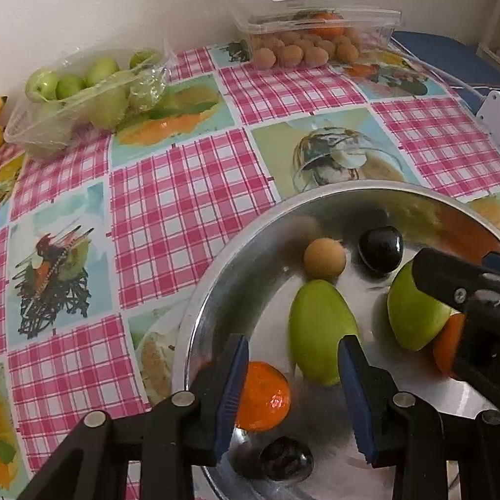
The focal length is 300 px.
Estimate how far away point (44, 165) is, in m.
0.225
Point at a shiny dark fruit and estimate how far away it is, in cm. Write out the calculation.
Pixel: (381, 247)
Opposite edges: (373, 274), (385, 226)
Span in pixels = sqrt((385 - 373)**2 + (274 - 226)**2) = 49 px
True span ~ 3.1 cm
Distance from the camera = focal length * true span / span in pixels = 300 * 3.1 / 49 = 19.0 cm
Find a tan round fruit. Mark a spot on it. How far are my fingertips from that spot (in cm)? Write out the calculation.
Where the fingertips would meet: at (289, 341), depth ~ 13.1 cm
Tan round fruit: at (323, 259), depth ~ 17.2 cm
Ahead = object depth - fingertip depth = 17.2 - 13.1 = 4.1 cm
Right of the fingertips ~ 1.9 cm
Down from the fingertips ~ -3.6 cm
Straight-line distance = sqrt(ahead**2 + right**2 + down**2) = sqrt(4.1**2 + 1.9**2 + (-3.6)**2) = 5.8 cm
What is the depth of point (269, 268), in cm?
17.6
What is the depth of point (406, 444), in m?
0.061
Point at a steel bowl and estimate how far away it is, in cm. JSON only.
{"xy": [235, 270], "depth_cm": 16.0}
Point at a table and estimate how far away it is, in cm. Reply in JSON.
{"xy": [186, 192], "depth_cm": 21.2}
